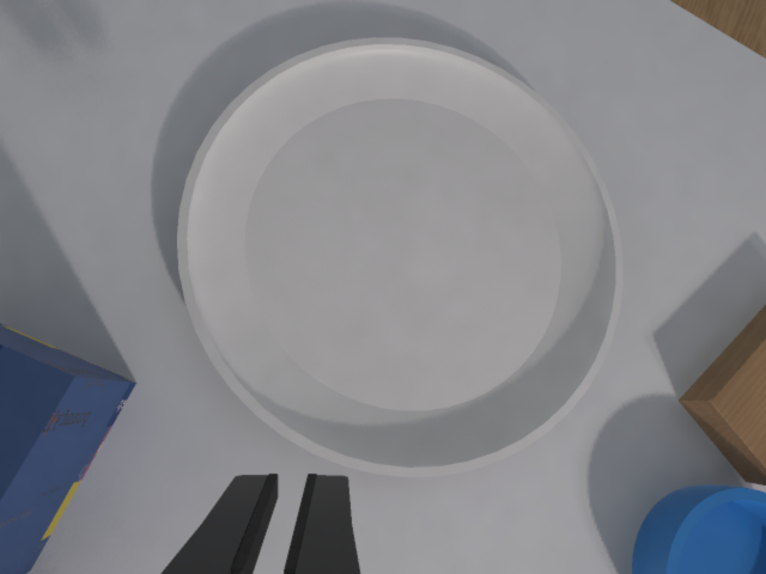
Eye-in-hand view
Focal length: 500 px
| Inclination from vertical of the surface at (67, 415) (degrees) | 0 |
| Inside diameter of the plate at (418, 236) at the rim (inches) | 7 |
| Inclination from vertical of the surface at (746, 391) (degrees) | 90 |
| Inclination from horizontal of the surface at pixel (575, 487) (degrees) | 0 |
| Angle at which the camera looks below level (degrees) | 74 |
